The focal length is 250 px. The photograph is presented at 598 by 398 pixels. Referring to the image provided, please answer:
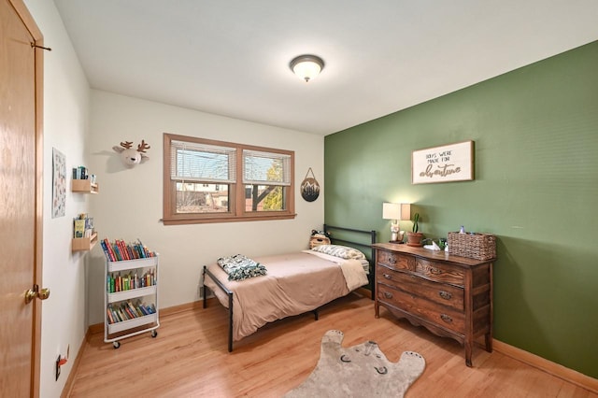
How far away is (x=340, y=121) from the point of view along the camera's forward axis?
376cm

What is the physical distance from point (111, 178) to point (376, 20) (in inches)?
118

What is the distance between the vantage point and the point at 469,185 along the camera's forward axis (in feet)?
8.45

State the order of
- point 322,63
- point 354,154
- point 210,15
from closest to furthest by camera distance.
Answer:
point 210,15
point 322,63
point 354,154

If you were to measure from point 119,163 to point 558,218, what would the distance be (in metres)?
4.30

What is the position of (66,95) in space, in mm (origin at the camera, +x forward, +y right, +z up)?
(1772, -1679, 746)

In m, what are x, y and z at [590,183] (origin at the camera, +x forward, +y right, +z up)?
(1.89, 2.24, 0.12)

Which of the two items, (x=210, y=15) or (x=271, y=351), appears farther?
(x=271, y=351)

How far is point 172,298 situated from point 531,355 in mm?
3736

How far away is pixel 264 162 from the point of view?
3.91 meters

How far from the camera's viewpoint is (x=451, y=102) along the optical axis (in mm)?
2730

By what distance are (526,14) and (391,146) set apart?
187 cm

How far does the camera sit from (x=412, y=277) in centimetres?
258

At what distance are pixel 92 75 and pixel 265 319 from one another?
2.95m

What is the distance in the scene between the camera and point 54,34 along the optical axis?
1.51 m

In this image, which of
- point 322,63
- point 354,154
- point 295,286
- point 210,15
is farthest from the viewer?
point 354,154

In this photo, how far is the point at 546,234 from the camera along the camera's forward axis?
210 cm

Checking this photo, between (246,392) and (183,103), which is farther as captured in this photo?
(183,103)

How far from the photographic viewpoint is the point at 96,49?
198 cm

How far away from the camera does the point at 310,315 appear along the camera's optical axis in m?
3.07

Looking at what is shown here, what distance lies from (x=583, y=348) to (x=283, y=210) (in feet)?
11.3

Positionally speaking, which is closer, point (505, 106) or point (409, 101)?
point (505, 106)

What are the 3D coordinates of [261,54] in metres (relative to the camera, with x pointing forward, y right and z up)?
(2.04, -0.31, 1.20)
